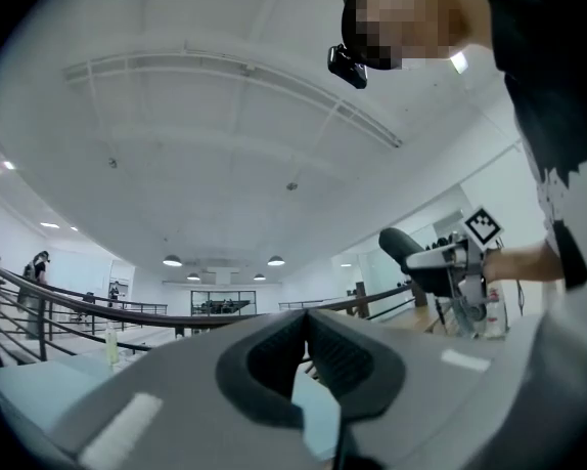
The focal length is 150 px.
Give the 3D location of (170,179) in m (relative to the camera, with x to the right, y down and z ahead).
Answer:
(-2.844, -1.258, 2.937)

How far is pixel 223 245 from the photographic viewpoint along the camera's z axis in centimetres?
621.0

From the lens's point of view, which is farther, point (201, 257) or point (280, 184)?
point (201, 257)

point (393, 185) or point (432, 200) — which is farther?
point (393, 185)

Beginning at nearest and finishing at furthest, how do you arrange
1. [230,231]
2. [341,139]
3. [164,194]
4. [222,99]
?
[222,99] < [341,139] < [164,194] < [230,231]

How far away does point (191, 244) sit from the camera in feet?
18.714

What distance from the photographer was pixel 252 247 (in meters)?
6.636

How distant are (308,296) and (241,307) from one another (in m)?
3.704

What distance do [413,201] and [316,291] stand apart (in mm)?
4283

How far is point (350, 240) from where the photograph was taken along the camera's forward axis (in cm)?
379.3

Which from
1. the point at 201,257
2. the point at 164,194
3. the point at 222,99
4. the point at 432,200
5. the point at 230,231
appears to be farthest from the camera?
the point at 201,257

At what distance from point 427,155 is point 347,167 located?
1718mm

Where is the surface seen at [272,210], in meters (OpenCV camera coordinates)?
(-0.633, -0.740, 4.591)

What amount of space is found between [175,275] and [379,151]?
32.043ft

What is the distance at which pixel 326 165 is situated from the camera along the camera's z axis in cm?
317.0

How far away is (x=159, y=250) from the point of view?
5458mm

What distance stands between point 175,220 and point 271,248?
3.907 meters

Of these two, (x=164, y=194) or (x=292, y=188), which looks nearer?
(x=292, y=188)

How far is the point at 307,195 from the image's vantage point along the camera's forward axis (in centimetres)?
412.3

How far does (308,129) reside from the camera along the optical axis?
7.845ft

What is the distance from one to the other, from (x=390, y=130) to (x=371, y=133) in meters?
0.385

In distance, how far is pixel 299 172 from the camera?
3.332 m

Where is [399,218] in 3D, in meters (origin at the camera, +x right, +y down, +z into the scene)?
(2.068, -0.322, 2.630)
